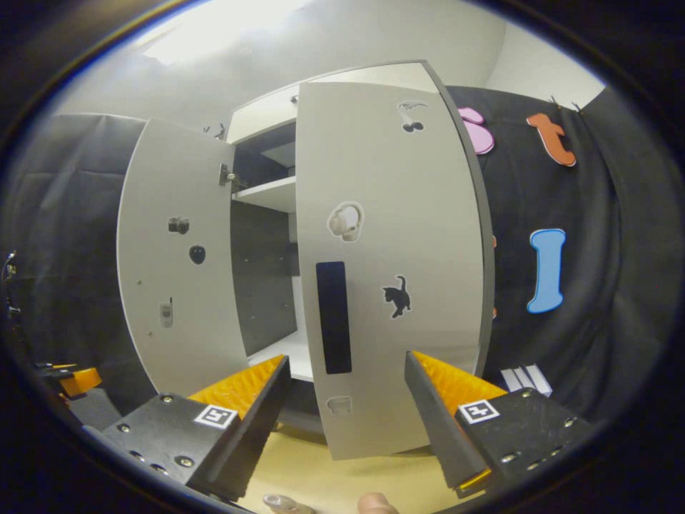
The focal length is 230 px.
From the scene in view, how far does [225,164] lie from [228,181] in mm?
47

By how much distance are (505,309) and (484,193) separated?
519mm

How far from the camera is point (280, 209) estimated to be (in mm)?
664

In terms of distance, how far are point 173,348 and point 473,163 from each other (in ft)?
1.96

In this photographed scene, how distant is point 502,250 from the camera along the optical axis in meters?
0.59

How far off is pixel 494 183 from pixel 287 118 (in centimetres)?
63.3

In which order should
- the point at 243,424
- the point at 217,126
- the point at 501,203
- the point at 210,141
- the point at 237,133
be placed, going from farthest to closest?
the point at 217,126 → the point at 501,203 → the point at 237,133 → the point at 210,141 → the point at 243,424

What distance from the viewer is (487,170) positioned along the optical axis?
584mm

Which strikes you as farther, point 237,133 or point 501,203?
point 501,203

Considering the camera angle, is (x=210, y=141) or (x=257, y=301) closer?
(x=210, y=141)

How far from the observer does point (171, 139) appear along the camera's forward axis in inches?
10.83

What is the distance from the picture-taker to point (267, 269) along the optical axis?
0.61 m

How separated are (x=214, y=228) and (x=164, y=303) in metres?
0.20

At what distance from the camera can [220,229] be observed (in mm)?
424

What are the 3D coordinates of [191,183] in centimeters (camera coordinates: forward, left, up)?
(34.3, 28.3, 15.7)

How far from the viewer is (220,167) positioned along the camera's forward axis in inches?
16.26

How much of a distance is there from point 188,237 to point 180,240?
0.064 ft

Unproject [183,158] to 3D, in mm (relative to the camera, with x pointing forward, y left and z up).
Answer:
(314, 294, 208)

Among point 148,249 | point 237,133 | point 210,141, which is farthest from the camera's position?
point 237,133

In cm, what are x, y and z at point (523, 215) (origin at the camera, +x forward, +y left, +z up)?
(54.8, -56.8, 15.4)

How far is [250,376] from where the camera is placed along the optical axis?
10.8 centimetres

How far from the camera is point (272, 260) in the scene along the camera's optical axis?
0.64m

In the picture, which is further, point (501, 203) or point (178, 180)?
point (501, 203)
